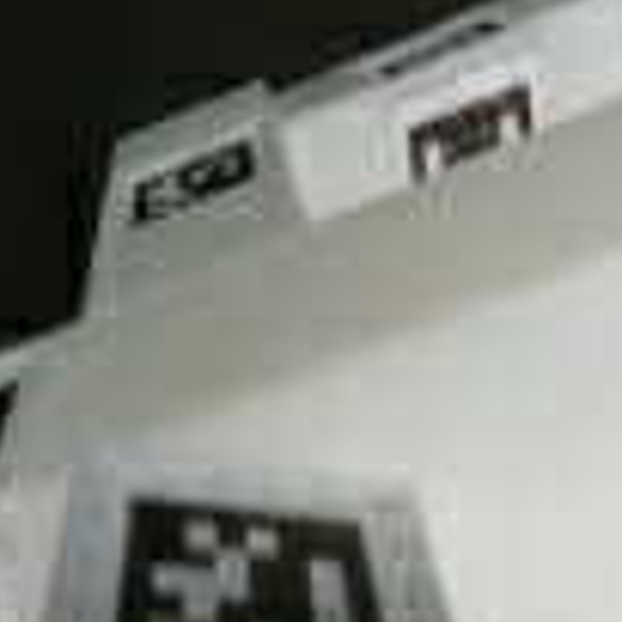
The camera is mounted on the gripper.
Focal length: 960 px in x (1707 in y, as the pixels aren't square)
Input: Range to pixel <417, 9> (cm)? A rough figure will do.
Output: About 19 cm
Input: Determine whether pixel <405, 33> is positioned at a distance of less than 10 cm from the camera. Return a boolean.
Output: False
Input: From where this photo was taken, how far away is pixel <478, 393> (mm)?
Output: About 96 mm
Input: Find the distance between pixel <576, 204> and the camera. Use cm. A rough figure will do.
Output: About 11 cm
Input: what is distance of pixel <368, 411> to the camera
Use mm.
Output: About 95 mm
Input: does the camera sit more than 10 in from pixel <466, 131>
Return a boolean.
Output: False
